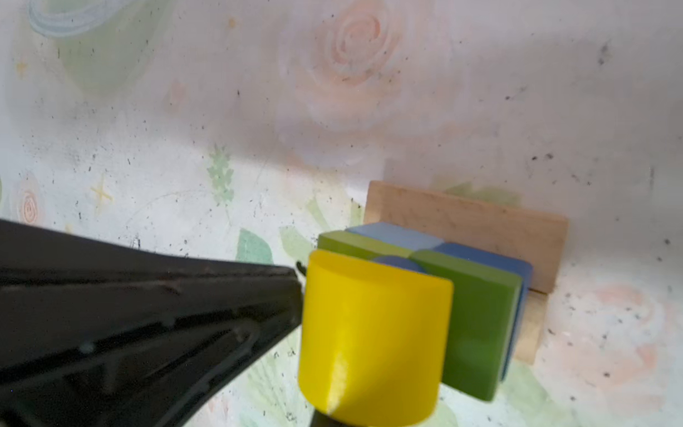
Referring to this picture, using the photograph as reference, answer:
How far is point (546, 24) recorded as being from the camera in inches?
5.39

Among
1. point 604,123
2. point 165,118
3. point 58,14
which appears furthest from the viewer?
point 58,14

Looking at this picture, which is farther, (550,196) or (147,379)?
(550,196)

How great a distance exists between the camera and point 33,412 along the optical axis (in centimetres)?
8.1

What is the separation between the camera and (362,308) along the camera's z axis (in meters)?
0.077

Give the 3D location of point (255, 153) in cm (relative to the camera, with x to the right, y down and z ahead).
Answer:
(-4.9, -3.2, 21.3)

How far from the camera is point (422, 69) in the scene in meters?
0.161

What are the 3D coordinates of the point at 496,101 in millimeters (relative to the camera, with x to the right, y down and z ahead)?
(61, -41, 147)

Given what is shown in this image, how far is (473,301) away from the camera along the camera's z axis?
0.099m

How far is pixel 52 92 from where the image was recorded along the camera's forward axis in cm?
33.5

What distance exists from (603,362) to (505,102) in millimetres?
94

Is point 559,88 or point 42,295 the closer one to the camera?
point 42,295

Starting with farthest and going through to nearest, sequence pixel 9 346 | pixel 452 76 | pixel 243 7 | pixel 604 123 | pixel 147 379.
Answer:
pixel 243 7 > pixel 452 76 > pixel 604 123 > pixel 147 379 > pixel 9 346

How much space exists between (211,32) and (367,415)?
0.728ft

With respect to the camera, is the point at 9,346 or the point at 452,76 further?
the point at 452,76

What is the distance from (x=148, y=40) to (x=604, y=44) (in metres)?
0.268

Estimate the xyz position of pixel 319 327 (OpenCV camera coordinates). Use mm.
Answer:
(-5, 24, 83)

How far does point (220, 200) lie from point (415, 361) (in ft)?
0.589

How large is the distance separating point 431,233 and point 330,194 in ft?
0.196

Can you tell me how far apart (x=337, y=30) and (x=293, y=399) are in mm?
183

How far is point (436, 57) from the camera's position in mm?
158

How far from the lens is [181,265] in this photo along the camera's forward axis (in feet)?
0.295

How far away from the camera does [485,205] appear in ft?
0.453
